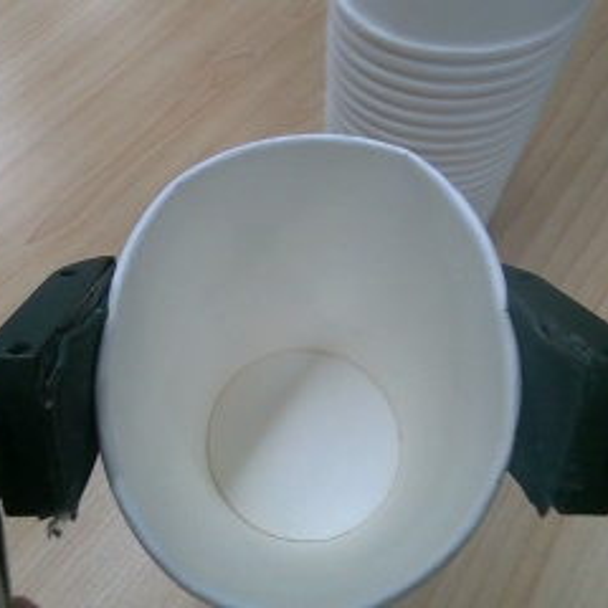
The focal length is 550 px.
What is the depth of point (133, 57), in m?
0.303
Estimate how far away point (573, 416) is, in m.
0.075
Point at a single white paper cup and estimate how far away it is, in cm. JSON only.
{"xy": [307, 381], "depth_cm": 14.0}
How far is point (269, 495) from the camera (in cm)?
12.3
